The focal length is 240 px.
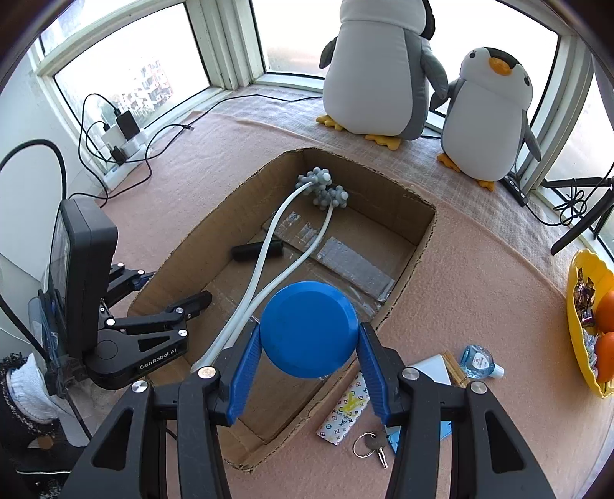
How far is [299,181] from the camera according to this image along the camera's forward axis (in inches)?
9.46

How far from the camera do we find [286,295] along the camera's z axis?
0.114 metres

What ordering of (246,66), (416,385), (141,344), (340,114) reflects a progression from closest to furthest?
(416,385) → (141,344) → (340,114) → (246,66)

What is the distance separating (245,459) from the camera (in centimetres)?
12.4

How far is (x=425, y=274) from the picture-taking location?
223 millimetres

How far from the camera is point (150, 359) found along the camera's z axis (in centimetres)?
12.6

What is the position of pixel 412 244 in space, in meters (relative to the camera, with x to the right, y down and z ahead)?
(0.109, -0.024, 0.231)

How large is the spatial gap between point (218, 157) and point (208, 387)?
369 millimetres

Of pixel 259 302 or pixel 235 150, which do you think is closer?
pixel 259 302

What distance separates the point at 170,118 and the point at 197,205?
14.33 inches

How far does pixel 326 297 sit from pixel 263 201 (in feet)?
0.547

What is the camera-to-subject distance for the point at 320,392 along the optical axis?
0.160 meters

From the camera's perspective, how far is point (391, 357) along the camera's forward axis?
0.086 meters

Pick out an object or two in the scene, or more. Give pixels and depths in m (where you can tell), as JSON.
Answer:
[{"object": "smooth round blue lid", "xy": [310, 329], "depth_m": 0.110}, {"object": "white box", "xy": [436, 369], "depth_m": 0.163}, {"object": "blue case", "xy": [443, 429]}]

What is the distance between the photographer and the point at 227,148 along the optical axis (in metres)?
0.351

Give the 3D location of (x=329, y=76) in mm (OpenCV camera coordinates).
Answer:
(32, -300, 283)

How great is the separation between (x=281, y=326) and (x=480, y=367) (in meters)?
0.188

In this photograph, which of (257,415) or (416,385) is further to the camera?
(257,415)
